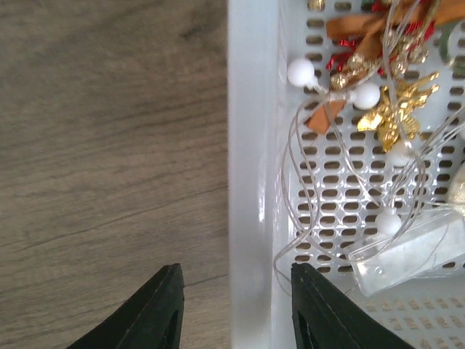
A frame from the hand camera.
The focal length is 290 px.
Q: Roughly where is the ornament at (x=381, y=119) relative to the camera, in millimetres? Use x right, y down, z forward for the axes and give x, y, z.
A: (92, -36, 177)
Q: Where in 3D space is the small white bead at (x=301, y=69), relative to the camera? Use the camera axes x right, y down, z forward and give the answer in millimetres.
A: (38, -62, 162)
